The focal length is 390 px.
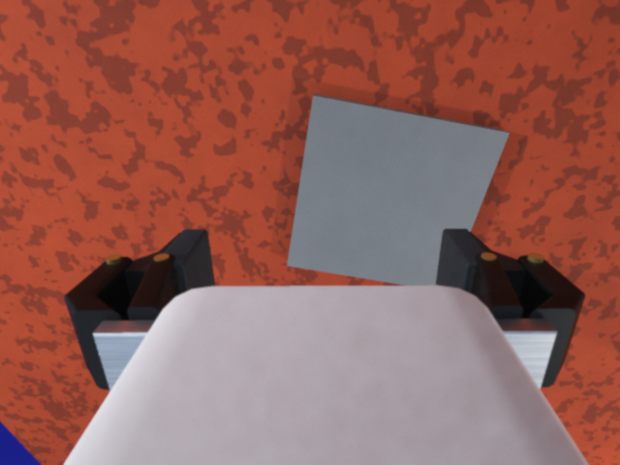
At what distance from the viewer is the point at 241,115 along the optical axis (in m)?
0.207

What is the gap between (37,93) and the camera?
210 millimetres

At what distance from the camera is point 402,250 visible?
23.1 centimetres

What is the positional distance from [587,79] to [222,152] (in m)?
0.190

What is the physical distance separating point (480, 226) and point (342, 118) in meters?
0.104

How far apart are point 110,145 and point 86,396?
21.5 centimetres

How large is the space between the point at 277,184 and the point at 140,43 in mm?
96

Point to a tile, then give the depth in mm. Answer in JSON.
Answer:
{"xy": [387, 189], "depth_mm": 214}

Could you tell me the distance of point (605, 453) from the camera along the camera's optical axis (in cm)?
31.3

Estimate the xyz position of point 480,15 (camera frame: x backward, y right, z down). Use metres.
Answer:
(-0.178, 0.080, -0.100)

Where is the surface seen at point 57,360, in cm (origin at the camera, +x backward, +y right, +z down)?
(-30.3, -18.9, 9.6)

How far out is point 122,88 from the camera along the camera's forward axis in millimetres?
206

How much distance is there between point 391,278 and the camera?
0.241 metres

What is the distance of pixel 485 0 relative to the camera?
0.573 feet

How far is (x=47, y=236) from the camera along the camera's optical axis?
251 millimetres
